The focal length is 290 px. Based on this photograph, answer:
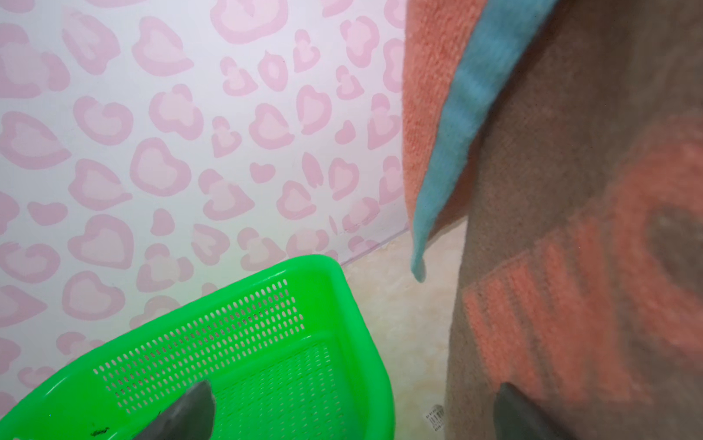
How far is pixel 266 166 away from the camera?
1.463ft

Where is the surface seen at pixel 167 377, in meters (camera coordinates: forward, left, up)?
(0.348, 0.225, -0.180)

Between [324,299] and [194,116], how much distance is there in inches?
11.32

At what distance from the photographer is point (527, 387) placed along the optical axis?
0.078 meters

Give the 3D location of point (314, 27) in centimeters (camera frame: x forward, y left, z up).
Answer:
(42.5, 5.4, 25.4)

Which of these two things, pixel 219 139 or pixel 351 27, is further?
pixel 351 27

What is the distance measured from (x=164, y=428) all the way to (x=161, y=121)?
0.410m

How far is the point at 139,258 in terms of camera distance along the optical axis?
1.352ft

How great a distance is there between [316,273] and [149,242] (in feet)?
0.845

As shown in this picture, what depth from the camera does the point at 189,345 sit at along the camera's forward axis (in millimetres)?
347

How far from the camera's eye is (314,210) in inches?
19.31

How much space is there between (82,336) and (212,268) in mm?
192

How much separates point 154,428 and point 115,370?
36.7 cm

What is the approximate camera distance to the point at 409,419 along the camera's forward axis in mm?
252

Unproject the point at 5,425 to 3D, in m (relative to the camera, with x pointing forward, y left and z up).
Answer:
(0.278, 0.343, -0.191)

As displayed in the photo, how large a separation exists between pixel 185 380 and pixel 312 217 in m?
0.273

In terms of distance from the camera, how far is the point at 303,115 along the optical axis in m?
0.448

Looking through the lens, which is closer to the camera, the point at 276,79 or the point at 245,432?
the point at 245,432

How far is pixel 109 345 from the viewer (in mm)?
336

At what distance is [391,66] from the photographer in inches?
18.82

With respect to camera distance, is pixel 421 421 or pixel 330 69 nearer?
pixel 421 421

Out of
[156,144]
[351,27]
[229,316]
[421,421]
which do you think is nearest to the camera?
[421,421]

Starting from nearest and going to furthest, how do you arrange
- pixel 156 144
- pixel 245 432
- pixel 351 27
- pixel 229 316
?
pixel 245 432, pixel 229 316, pixel 156 144, pixel 351 27
